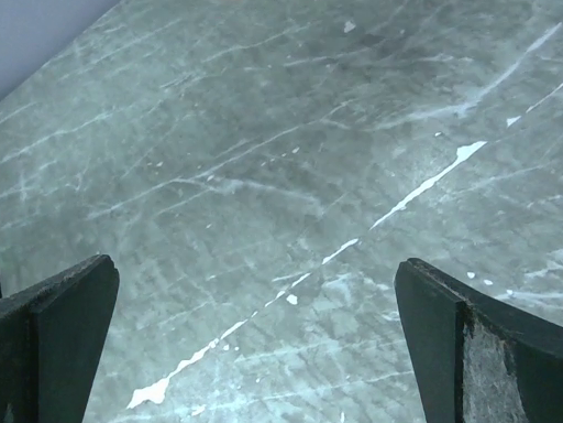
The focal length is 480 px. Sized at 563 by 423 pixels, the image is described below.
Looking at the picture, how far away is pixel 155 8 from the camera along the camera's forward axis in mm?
596

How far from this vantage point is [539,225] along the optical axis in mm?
298

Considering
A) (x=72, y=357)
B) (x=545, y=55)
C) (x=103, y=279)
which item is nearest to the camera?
(x=72, y=357)

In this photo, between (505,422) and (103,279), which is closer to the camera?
(505,422)

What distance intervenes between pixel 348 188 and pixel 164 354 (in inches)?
7.48

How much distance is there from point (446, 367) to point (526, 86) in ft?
0.990

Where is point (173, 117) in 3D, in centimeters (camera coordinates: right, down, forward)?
(-11.1, -9.6, 48.6)

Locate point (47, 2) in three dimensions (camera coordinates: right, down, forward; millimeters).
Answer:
(-310, -276, 620)

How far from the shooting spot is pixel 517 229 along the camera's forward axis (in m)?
0.303

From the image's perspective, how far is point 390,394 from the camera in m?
0.290

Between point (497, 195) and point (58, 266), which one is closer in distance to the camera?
point (497, 195)

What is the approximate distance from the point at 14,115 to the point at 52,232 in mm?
236

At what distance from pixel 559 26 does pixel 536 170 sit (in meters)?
0.122

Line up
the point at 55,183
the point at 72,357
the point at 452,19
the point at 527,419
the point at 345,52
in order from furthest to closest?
the point at 55,183 → the point at 345,52 → the point at 452,19 → the point at 72,357 → the point at 527,419

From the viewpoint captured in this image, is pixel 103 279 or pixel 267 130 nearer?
pixel 103 279

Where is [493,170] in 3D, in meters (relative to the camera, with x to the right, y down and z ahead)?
(0.144, -0.028, 0.326)

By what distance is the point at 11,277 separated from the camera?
1.581 feet

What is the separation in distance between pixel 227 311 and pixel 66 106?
37.3 centimetres

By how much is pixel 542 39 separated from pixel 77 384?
1.250 feet

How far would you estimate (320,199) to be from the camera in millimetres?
371

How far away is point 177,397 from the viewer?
1.139 feet

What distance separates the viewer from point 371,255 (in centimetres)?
33.5

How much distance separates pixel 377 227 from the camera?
34.2cm
